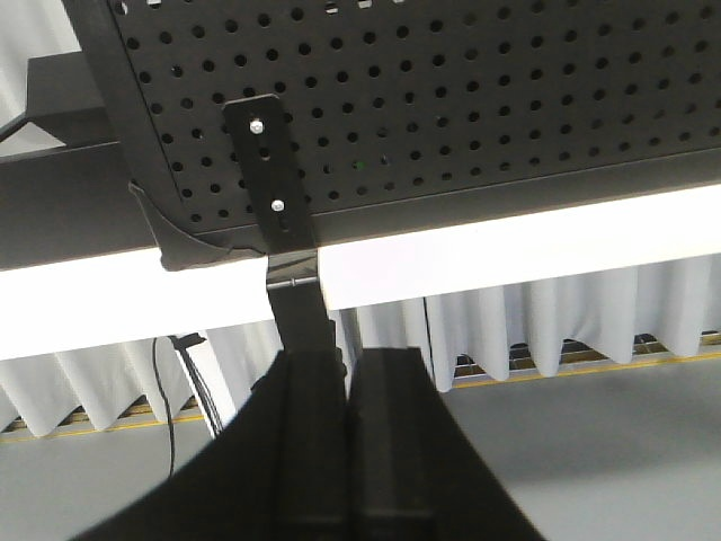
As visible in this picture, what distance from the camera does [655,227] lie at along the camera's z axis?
1.018ft

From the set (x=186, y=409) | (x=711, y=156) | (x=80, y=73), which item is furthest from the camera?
(x=186, y=409)

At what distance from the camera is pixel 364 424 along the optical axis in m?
0.087

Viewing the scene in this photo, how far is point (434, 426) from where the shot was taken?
0.087 m

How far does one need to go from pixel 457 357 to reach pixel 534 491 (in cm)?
35.1

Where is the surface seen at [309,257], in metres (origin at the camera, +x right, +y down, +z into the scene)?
(-0.023, 0.006, 0.327)

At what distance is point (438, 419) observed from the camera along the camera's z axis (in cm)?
8.9

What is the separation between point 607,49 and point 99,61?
0.252m

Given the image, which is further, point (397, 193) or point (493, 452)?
point (493, 452)

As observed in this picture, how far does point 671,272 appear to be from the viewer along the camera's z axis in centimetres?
119.8

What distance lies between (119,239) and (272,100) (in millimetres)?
155

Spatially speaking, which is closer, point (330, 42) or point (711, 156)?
point (330, 42)

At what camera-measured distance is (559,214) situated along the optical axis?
1.074ft

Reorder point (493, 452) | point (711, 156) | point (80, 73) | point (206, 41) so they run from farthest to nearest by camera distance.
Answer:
1. point (493, 452)
2. point (80, 73)
3. point (711, 156)
4. point (206, 41)

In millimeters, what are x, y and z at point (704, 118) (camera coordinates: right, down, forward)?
(192, -69, 300)

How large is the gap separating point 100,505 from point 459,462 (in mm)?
1370

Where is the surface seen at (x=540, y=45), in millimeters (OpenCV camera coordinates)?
(95, -101, 277)

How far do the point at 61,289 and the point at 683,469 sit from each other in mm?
1167

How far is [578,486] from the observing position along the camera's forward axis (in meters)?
1.080

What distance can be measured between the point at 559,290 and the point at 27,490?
1287 mm

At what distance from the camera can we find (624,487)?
1.062 m

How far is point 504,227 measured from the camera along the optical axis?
12.89 inches

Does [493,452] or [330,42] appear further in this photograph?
[493,452]
